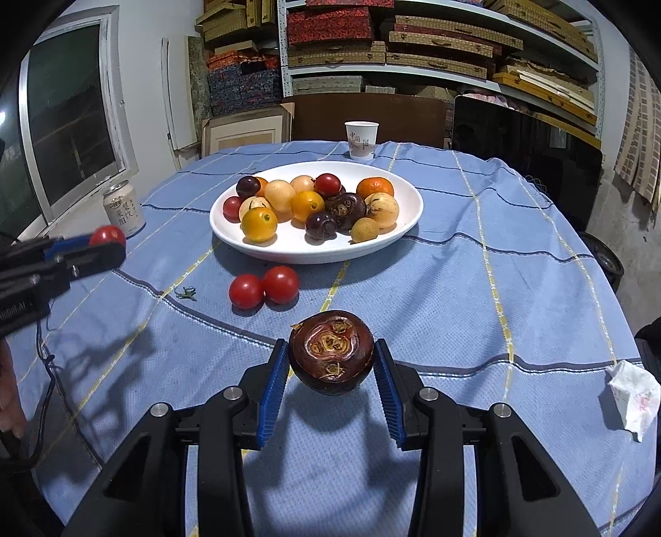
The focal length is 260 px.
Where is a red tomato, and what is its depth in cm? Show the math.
Position in the image: (281, 280)
Edge pixels: (280, 266), (280, 304)
Apparent size = 304 − 266 = 38 px
Physical size ≈ 3.1 cm
Distance from the camera = focal length × physical size / apparent size = 260 × 3.1 / 38 = 21.2 cm
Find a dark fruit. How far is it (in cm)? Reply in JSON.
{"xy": [331, 357], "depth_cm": 10.9}
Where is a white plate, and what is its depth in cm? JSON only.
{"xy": [304, 250], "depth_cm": 20.3}
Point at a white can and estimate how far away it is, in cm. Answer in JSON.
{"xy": [120, 204], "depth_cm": 29.1}
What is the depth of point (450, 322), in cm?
18.8
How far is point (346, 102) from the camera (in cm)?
111.3
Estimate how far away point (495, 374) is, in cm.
13.9
